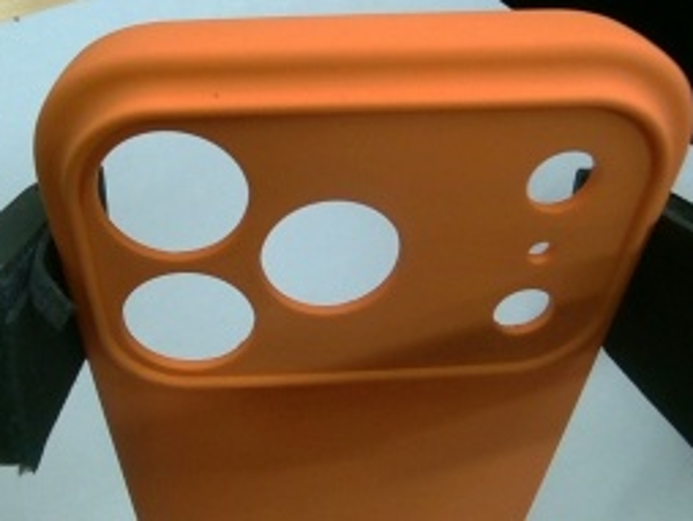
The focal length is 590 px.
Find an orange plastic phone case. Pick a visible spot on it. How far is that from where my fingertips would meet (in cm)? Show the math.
Where the fingertips would meet: pixel (328, 204), depth ≈ 11.2 cm
Orange plastic phone case: pixel (383, 410), depth ≈ 9.1 cm
Forward = object depth − fingertip depth = 9.1 − 11.2 = -2.1 cm
Right of the fingertips ≈ 0.7 cm
Down from the fingertips ≈ 3.1 cm
Total distance = √(forward² + right² + down²) = √((-2.1)² + 0.7² + 3.1²) = 3.8 cm
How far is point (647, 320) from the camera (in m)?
0.08
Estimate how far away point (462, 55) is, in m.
0.07
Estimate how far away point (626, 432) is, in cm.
31.8
